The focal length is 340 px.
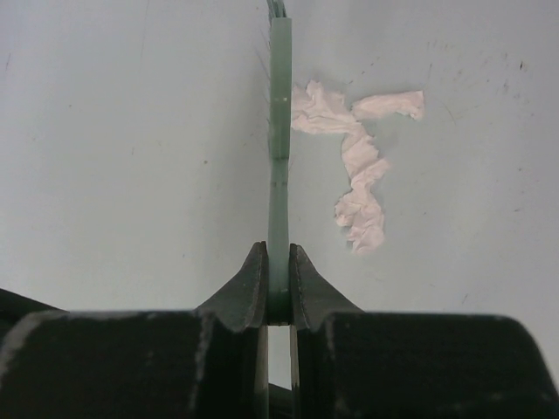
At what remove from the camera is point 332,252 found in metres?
0.43

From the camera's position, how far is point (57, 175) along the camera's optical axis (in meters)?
0.47

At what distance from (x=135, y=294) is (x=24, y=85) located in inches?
13.44

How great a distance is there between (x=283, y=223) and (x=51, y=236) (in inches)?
18.10

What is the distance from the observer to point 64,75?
479 millimetres

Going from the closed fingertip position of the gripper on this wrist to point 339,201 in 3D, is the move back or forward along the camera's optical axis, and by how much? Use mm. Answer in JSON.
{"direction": "forward", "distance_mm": 278}

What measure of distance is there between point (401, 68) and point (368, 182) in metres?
0.15

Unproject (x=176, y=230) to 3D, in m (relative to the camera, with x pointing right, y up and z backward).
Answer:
(-0.141, -0.024, -0.450)

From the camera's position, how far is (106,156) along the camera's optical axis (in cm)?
46.6

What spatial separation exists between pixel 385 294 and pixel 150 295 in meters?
0.30

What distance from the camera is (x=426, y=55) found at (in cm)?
42.2

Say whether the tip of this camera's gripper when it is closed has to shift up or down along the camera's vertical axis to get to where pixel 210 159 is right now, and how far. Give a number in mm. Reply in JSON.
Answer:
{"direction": "up", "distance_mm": 86}

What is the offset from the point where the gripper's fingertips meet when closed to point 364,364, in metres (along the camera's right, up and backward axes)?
(0.010, 0.000, 0.113)

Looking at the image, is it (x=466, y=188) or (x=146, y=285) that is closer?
(x=466, y=188)

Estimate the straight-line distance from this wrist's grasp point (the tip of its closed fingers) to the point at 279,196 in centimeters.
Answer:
2.4

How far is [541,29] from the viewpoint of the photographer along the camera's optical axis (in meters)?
0.41

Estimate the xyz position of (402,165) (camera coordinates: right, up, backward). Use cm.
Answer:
(14.6, 5.7, -42.0)

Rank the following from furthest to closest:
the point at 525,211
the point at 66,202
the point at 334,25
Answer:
the point at 66,202, the point at 334,25, the point at 525,211

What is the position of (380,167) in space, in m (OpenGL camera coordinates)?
(0.120, 0.055, -0.422)

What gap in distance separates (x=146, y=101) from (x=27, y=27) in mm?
218

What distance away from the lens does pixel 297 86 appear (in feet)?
1.44

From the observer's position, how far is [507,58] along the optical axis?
41.1 cm

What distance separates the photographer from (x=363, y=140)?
1.396ft

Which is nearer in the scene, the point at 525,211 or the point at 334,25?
the point at 525,211

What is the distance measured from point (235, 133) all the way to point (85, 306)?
31.3cm

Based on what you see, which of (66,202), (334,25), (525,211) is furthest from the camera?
(66,202)
